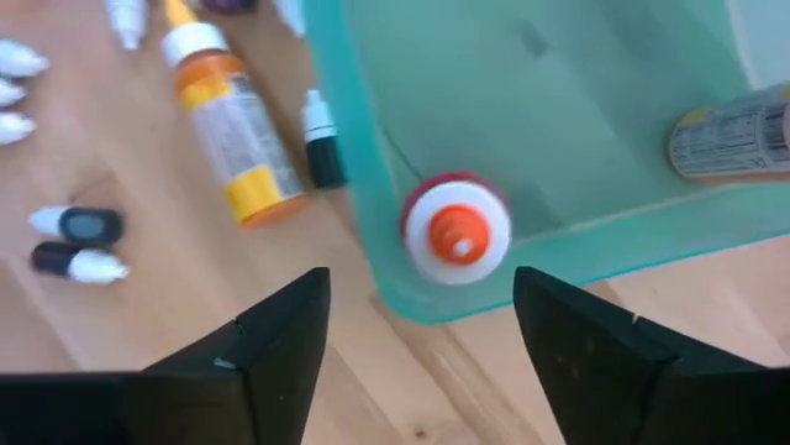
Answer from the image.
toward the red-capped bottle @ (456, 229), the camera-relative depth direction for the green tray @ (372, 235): closer
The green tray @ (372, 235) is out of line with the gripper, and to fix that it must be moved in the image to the right.
